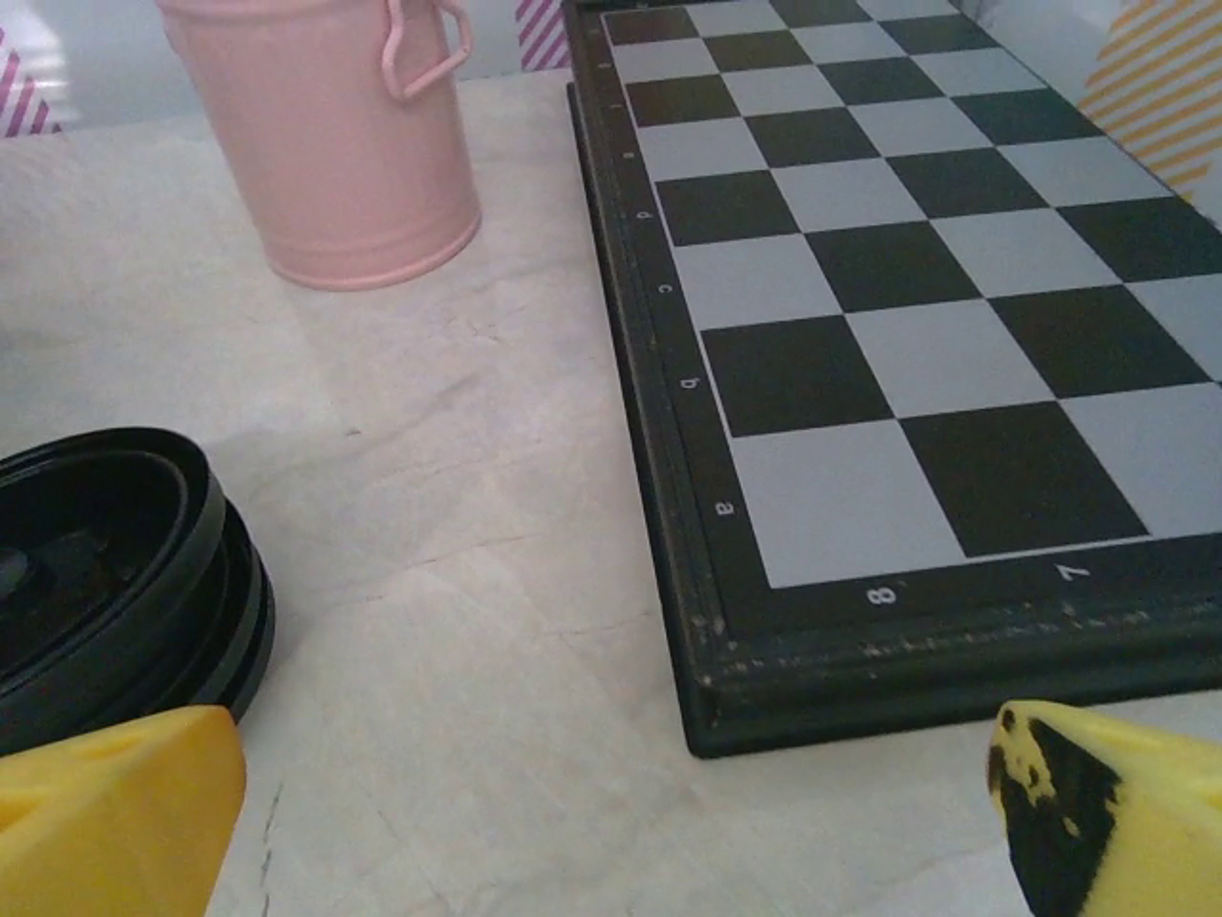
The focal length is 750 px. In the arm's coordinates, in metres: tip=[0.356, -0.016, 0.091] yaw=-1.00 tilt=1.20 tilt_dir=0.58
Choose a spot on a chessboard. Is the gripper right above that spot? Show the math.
Chessboard: at (898, 287)
Spot straight below the gripper: (628, 900)
Offset right in the image: about 0.080 m
Offset up in the image: about 0.142 m
Image right, in the arm's axes = (cos(yaw), sin(yaw)) = (cos(-1.00), sin(-1.00)) = (0.540, -0.841)
Image up, in the arm's axes = (-sin(yaw), cos(yaw)) = (0.841, 0.540)
Move = offset right * image right + offset up * image up = 0.080 * (0.540, -0.841) + 0.142 * (0.841, 0.540) = (0.163, 0.009) m
New position = tip + move = (0.356, -0.016) + (0.163, 0.009) = (0.519, -0.007) m
Distance to move = sqrt(0.163^2 + 0.009^2) = 0.163 m
Lined up (within 0.02 m)? 0.163 >= 0.02, so no
